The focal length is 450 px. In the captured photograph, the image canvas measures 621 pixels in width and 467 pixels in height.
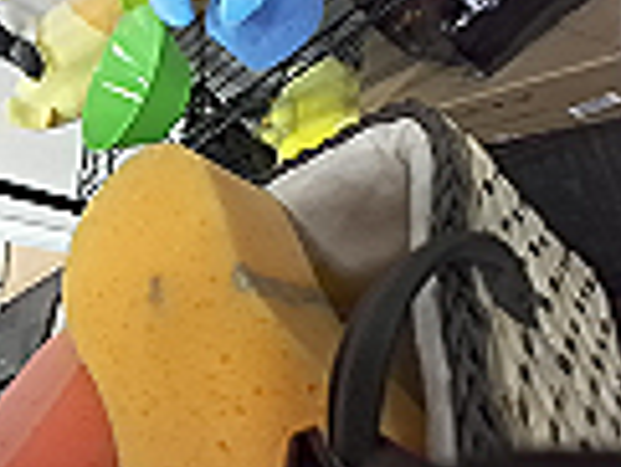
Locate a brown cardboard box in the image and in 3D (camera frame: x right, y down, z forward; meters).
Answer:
(561, 64), at (0.272, -0.185, 0.527)

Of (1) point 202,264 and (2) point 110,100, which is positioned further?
(2) point 110,100

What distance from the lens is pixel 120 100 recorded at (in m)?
0.636

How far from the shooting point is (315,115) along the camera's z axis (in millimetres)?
762

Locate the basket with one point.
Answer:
(561, 331)

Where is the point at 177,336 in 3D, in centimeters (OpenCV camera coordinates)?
(-4.5, 3.4, 14.6)

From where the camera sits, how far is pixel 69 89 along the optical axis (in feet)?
2.386

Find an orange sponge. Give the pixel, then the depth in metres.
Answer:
(177, 320), 0.147 metres

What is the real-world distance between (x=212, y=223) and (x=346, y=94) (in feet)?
2.170

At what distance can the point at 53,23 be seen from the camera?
698 mm

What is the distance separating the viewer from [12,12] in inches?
26.32

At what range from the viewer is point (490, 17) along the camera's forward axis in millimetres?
518

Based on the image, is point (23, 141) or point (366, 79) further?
point (23, 141)

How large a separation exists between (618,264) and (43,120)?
3.233 ft

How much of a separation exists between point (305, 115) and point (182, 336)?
664mm

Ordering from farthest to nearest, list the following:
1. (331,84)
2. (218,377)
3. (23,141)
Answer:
(23,141), (331,84), (218,377)

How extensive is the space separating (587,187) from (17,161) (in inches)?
56.46

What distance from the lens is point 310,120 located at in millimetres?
765

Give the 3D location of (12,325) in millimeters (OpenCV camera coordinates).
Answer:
(-1752, 547, 2445)

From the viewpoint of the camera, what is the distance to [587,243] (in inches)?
31.12
